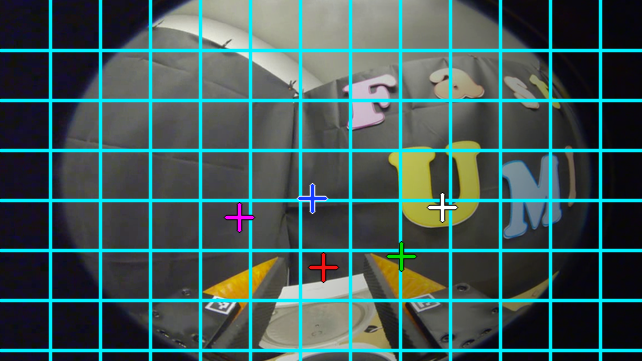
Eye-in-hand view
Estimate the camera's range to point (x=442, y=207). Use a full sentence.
From the viewpoint of this photo, point (x=442, y=207) is 49.2 centimeters away.
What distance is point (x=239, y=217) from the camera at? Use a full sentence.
From where the picture was taken, point (x=239, y=217) is about 65.6 centimeters away.
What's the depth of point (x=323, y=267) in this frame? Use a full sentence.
The distance between the lens and point (x=323, y=267) is 68.5 centimeters.
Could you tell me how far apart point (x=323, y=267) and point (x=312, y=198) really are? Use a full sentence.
The straight-line distance between point (x=323, y=267) and point (x=312, y=198) is 35.7 centimeters.
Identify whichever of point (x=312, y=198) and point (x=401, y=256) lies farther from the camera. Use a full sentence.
Ranking point (x=312, y=198) and point (x=401, y=256) by depth, the farther comes out as point (x=312, y=198).
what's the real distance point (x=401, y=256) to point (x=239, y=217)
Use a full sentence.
In the real scene, point (x=401, y=256) and point (x=239, y=217) are separated by 65.0 centimeters, point to point.
